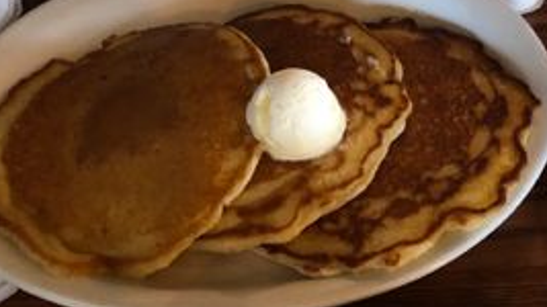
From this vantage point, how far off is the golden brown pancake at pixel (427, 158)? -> Close to 72.8 centimetres.
